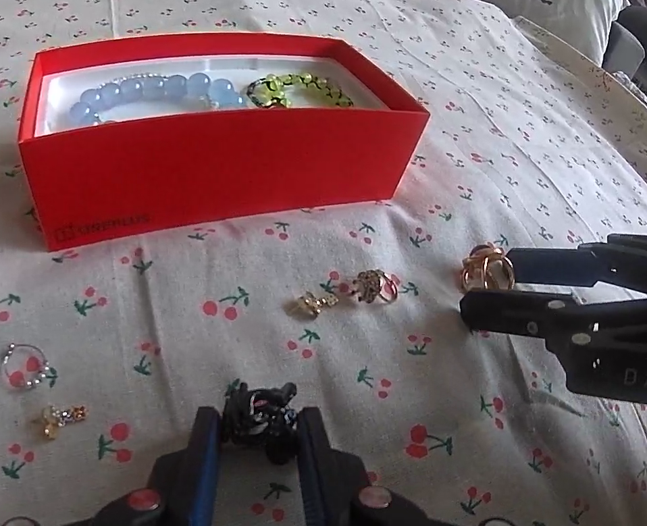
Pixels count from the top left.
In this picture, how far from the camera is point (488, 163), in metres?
roughly 0.281 metres
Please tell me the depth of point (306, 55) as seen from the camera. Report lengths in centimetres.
roughly 23.4 centimetres
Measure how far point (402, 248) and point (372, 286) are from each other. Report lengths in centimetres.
roughly 3.7 centimetres
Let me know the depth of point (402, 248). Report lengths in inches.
roughly 7.8 inches
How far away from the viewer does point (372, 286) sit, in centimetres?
roughly 17.2 centimetres
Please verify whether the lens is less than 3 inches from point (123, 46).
nope
